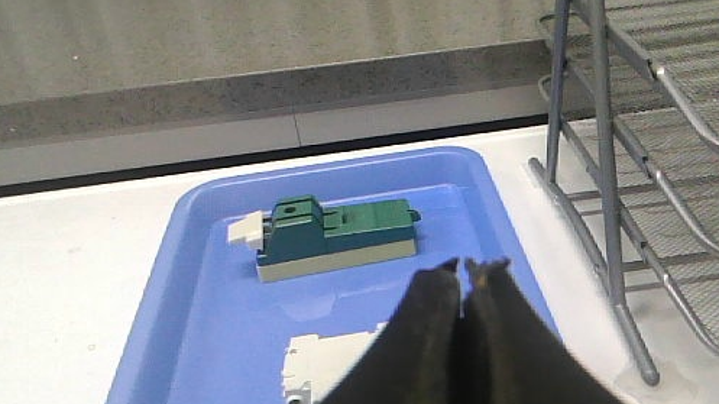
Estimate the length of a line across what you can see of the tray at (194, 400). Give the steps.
True size: about 29.1 cm
Opposite edges: (116, 376), (499, 201)
Size in the image = sqrt((499 - 116)^2 + (376 - 201)^2) = 421 px
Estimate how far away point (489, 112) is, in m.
0.75
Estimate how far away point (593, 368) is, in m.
0.44
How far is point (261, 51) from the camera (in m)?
0.74
